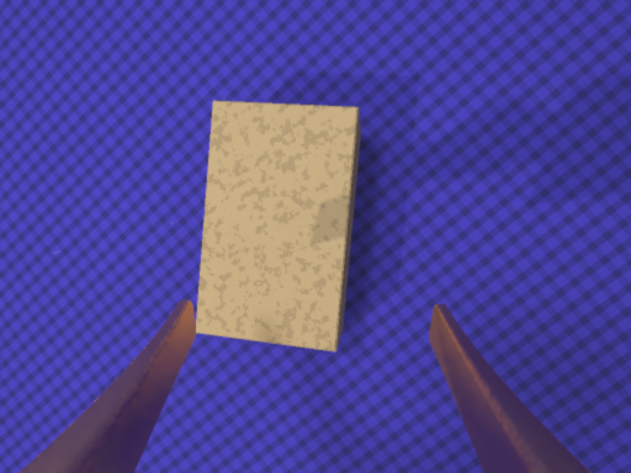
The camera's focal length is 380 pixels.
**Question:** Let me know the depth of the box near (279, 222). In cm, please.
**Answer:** 17.3 centimeters.

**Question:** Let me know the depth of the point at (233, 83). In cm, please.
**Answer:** 22.4 centimeters.

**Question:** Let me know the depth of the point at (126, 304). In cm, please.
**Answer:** 23.7 centimeters.

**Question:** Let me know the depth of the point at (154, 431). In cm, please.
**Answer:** 23.7 centimeters.

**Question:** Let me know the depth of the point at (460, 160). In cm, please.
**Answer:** 20.6 centimeters.

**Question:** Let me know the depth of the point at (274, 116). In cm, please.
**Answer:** 17.2 centimeters.

